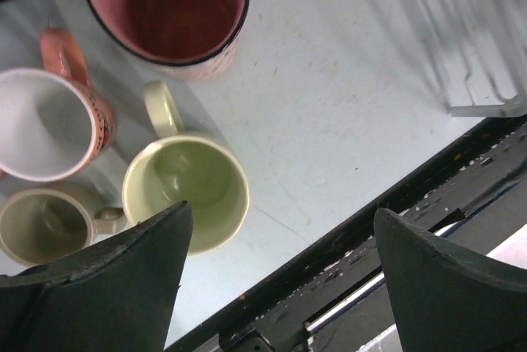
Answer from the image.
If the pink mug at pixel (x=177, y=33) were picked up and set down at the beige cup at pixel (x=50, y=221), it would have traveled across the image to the left.
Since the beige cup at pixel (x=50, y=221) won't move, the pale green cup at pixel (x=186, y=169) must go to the left in the image to meet it.
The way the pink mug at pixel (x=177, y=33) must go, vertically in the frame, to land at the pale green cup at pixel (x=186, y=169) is down.
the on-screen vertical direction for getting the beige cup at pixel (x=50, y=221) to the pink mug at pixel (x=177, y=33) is up
